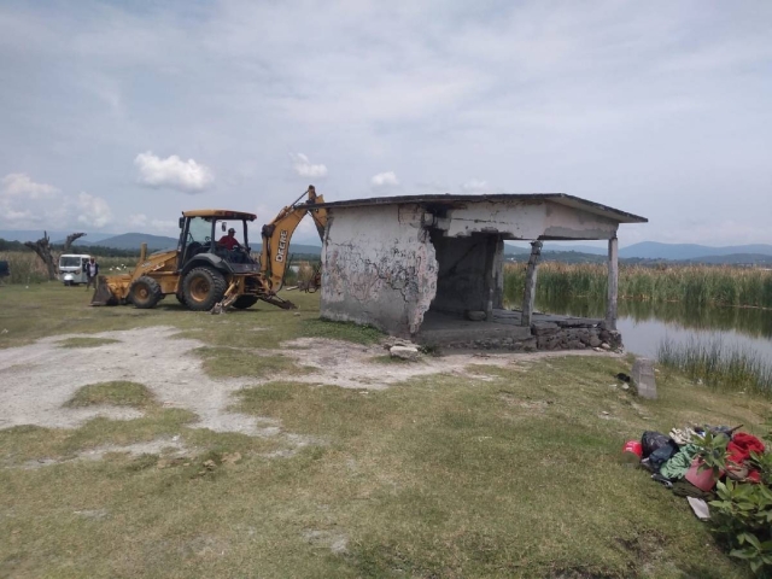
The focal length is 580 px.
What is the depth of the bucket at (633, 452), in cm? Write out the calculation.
Edge pixels: (634, 440), (634, 465)
Actual span ≈ 23.1 cm
Apparent span = 465 - 440 = 25 px
Depth = focal length × actual span / apparent span = 580 × 23.1 / 25 = 535.9 cm
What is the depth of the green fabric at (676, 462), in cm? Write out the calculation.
Edge pixels: (697, 446), (665, 479)
Actual span ≈ 37.4 cm
Apparent span = √((697 - 665)² + (479 - 446)²) = 46 px
Depth = focal length × actual span / apparent span = 580 × 37.4 / 46 = 471.6 cm
